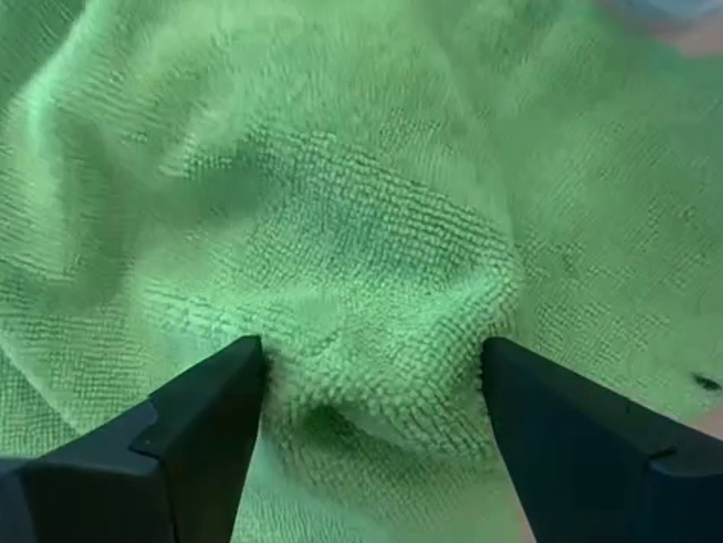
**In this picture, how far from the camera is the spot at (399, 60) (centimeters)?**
12.5

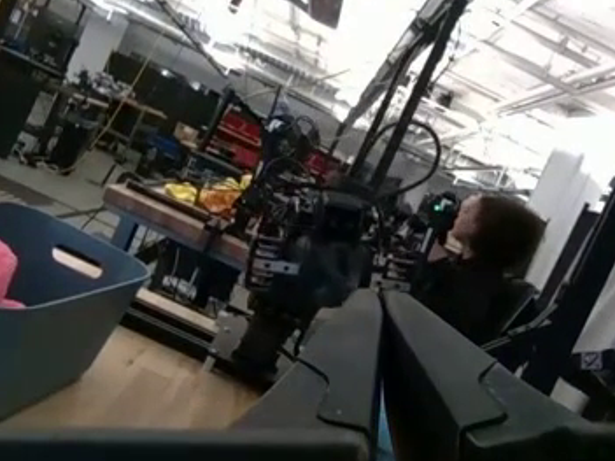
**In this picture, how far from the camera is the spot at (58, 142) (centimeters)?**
560.8

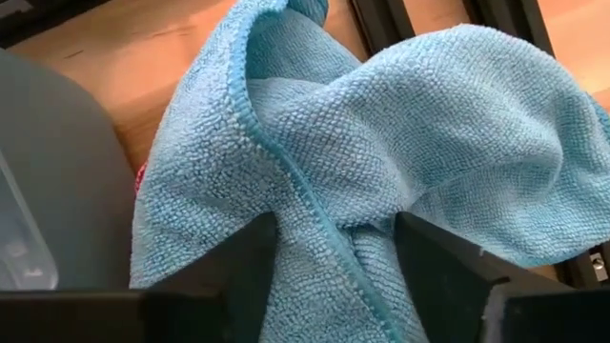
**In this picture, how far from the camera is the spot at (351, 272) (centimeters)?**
9.6

